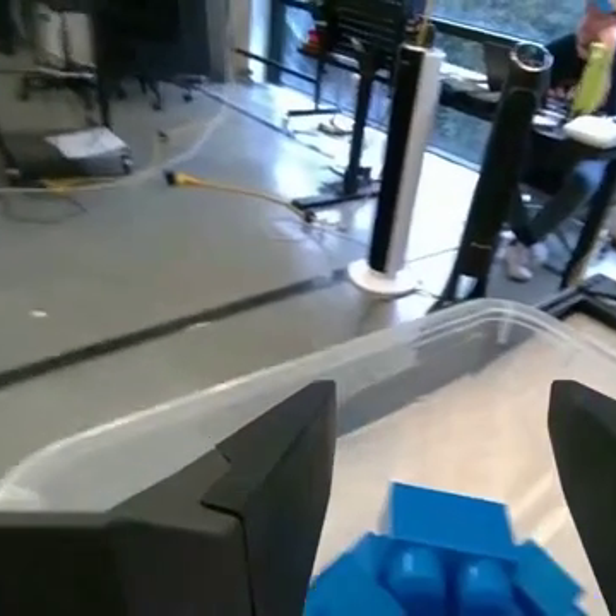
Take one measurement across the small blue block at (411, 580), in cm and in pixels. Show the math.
Real size ≈ 2.6 cm
Edges: (387, 580), (444, 580)
Size in pixels = 444 - 387 = 57 px
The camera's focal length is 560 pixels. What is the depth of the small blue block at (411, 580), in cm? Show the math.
Distance = focal length × real size / size in pixels = 560 × 2.6 / 57 = 25.5 cm
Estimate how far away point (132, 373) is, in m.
1.66
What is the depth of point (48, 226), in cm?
232.9
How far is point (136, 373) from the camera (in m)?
1.66
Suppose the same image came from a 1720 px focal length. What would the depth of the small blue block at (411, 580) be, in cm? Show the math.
Distance = focal length × real size / size in pixels = 1720 × 2.6 / 57 = 78.5 cm
